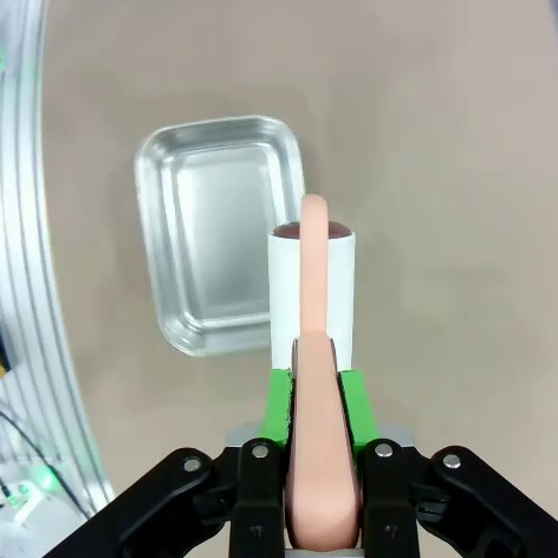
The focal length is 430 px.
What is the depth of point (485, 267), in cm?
42.8
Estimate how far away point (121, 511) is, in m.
0.079
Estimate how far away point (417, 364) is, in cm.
43.1
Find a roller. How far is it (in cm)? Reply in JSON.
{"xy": [312, 290], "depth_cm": 16.2}
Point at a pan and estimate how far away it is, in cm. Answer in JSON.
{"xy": [220, 225], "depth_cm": 37.9}
